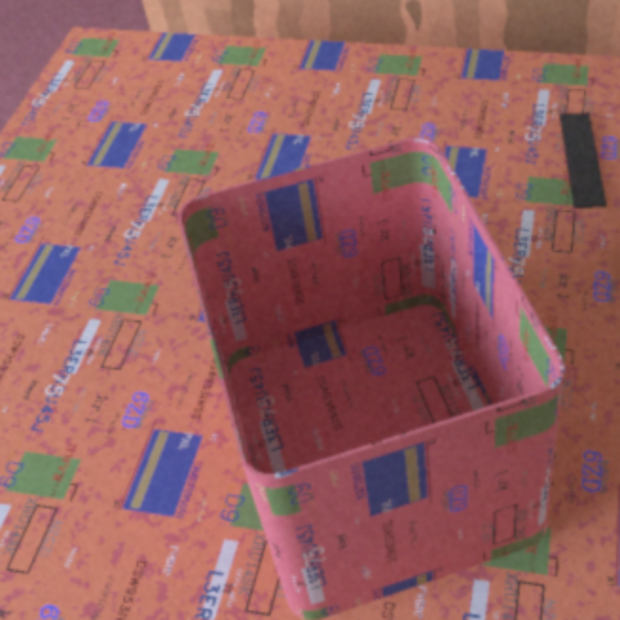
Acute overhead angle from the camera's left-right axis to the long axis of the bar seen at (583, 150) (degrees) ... 86
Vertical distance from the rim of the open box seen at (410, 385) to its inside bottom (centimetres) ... 18.4
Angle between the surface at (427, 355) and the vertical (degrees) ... 90
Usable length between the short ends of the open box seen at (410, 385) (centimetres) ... 22.6
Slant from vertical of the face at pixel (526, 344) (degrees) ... 0
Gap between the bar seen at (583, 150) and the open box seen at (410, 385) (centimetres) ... 16.8
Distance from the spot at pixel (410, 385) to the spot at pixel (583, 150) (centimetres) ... 31.2
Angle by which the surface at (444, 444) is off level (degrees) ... 90
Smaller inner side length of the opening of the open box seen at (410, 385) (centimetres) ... 18.3
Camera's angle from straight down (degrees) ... 40
